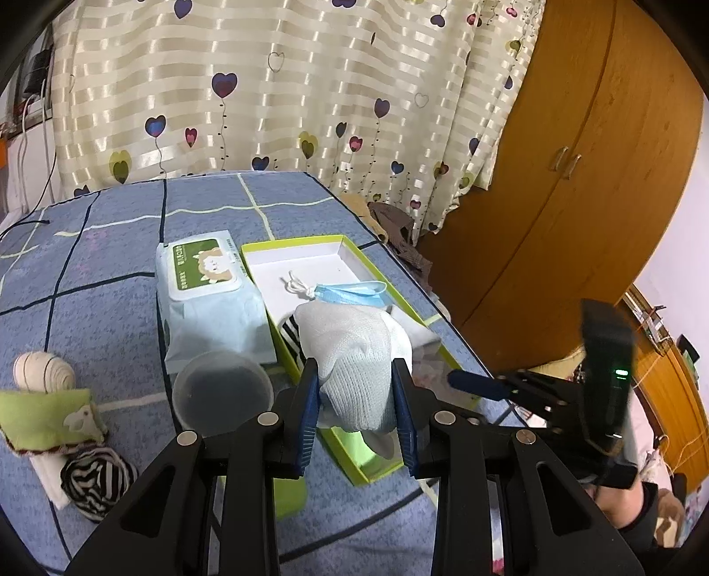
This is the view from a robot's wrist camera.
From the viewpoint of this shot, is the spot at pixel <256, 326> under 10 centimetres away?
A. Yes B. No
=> B. No
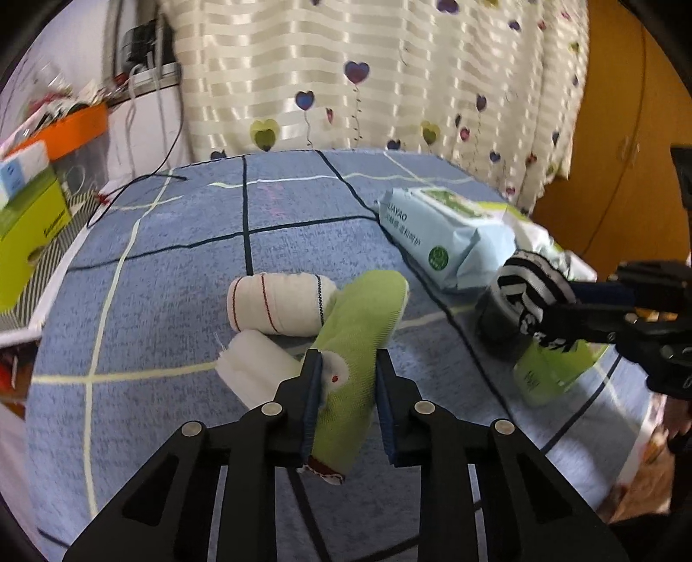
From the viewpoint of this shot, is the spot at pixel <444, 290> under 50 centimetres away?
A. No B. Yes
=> B. Yes
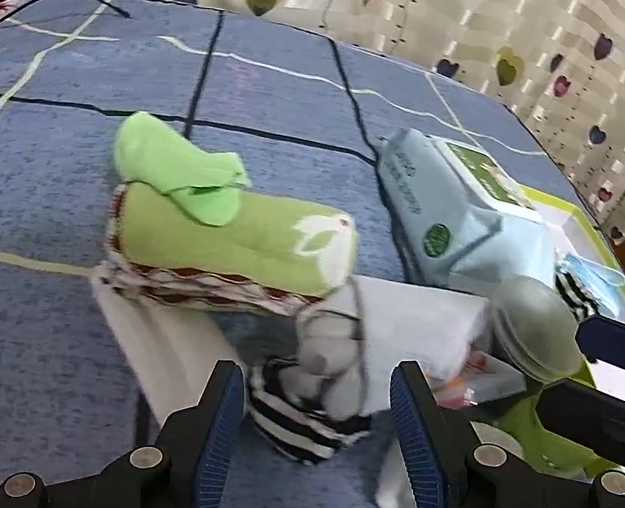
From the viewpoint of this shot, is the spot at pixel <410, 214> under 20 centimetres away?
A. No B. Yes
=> A. No
